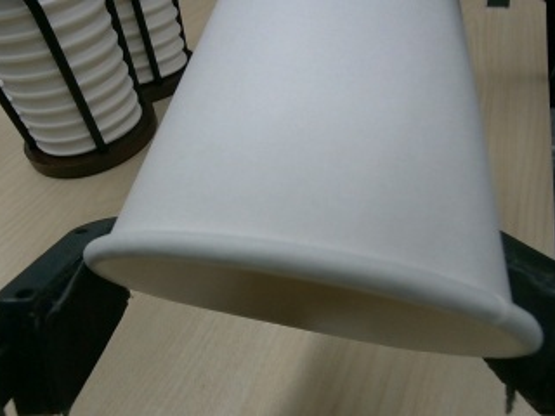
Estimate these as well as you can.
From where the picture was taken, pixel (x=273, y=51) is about 6 cm away.
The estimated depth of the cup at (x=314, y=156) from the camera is 5 cm.
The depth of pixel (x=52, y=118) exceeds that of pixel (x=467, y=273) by 19 cm.
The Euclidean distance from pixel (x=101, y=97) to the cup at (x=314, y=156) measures 24 cm.
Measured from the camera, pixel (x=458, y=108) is 6 cm away.
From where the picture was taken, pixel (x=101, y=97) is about 25 cm away.
